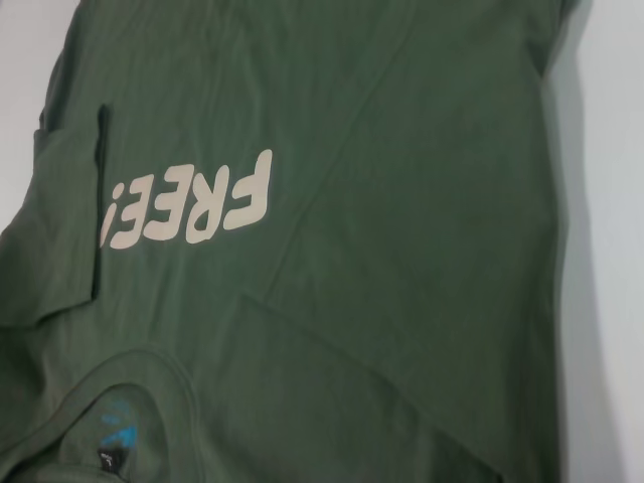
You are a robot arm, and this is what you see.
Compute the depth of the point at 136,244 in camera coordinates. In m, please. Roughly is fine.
0.42 m or so.

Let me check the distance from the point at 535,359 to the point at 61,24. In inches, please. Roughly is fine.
Approximately 25 in.

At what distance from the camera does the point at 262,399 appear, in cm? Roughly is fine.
30 cm.

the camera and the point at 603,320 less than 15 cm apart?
Nope

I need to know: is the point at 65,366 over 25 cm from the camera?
Yep

